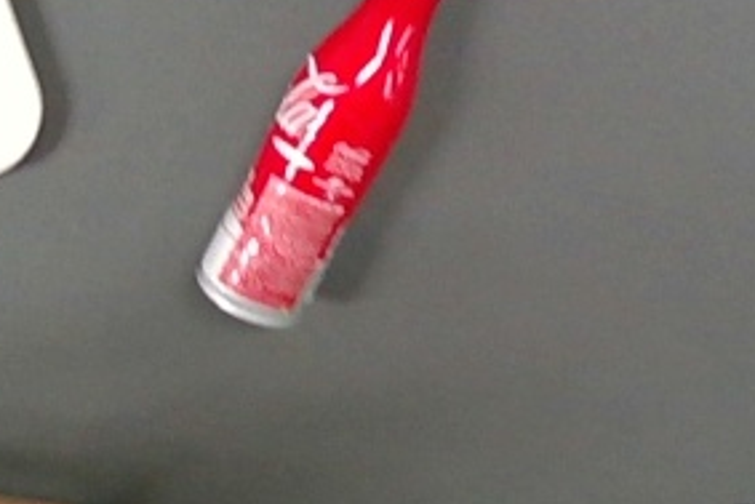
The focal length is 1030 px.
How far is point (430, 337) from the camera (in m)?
0.510
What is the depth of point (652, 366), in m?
0.517
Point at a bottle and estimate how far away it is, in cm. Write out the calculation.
Location: (345, 108)
Endpoints: (283, 97), (387, 152)
Size in the image = sqrt((387 - 283)**2 + (152 - 97)**2) = 118 px
Actual size ~ 5.0 cm
Distance from the camera = focal length * actual size / size in the image = 1030 * 5.0 / 118 = 43.6 cm
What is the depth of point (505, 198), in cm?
49.5
